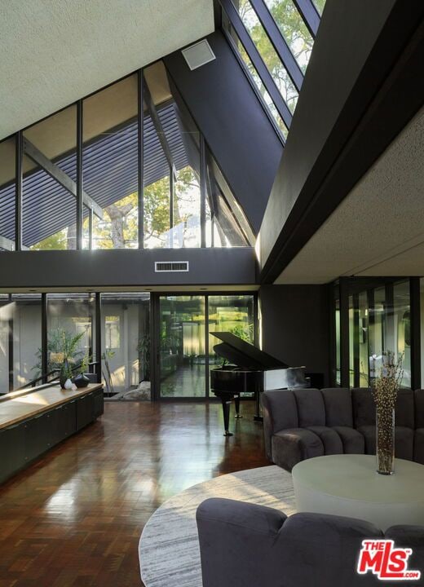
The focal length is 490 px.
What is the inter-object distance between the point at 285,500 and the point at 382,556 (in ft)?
8.55

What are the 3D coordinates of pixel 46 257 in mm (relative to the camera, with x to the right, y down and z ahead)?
(-3294, -720, 9812)

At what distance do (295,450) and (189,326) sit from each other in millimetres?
5991

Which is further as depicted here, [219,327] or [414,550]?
[219,327]

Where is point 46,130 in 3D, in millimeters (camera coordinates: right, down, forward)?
(-3401, -3367, 10180)

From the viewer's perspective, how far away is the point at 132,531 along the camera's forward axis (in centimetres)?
410

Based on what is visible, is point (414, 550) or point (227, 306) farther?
point (227, 306)

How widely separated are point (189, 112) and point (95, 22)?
2.85m

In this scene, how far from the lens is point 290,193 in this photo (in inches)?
153

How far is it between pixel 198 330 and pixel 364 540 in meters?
9.00

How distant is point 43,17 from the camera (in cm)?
696

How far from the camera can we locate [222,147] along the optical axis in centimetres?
991

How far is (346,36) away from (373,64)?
0.37 m

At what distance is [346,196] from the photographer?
3.20 m

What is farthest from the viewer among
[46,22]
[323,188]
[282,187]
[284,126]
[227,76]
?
[227,76]

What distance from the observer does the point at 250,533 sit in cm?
241

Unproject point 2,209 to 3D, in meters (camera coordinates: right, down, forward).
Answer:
(-4.32, -1.74, 10.17)

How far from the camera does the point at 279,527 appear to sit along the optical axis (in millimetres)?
2393

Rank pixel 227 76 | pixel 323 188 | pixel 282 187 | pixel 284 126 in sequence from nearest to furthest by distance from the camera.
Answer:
pixel 323 188 → pixel 282 187 → pixel 284 126 → pixel 227 76

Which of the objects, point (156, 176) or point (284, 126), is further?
point (156, 176)

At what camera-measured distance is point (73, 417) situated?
7641mm

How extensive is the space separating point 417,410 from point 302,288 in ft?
13.8

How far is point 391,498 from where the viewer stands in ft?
11.7
